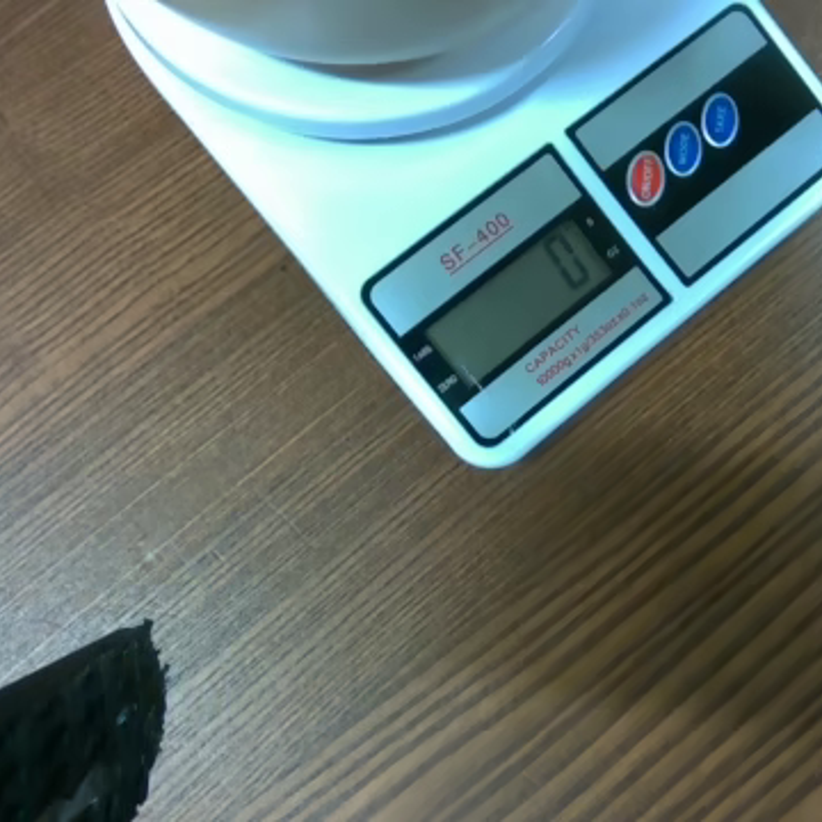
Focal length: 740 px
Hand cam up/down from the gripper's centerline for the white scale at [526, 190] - up
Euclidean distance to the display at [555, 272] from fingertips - 131 mm
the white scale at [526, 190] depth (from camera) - 204 mm
